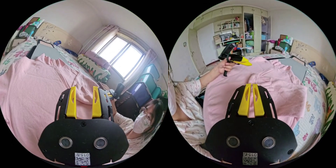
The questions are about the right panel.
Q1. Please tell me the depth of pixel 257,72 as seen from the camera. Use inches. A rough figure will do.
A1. 16 inches

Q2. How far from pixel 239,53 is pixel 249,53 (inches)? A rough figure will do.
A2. 22 inches

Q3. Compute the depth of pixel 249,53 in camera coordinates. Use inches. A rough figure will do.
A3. 96 inches

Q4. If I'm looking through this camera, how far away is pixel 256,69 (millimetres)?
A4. 431 millimetres

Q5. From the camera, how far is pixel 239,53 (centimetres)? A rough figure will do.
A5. 226 centimetres

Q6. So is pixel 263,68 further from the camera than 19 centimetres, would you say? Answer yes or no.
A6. yes

